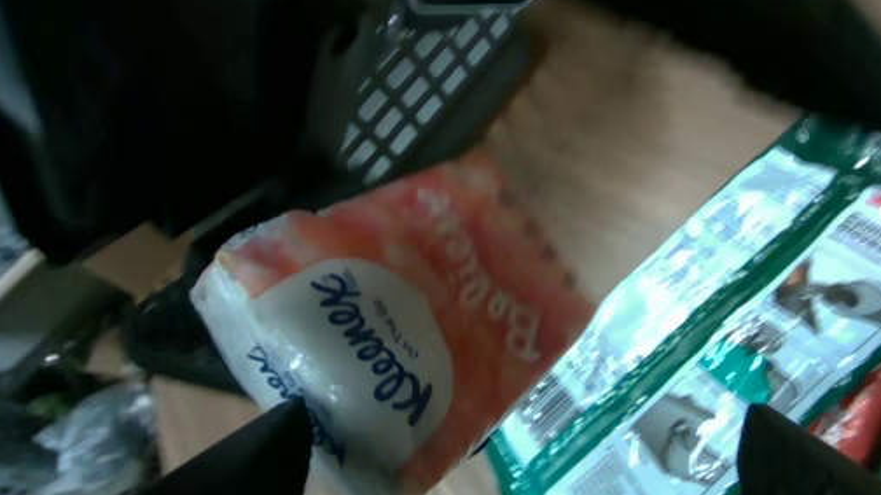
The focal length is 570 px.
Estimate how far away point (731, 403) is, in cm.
27.0
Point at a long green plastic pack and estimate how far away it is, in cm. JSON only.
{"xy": [850, 235], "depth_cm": 28.1}
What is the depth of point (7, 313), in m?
1.938
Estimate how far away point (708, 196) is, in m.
0.364
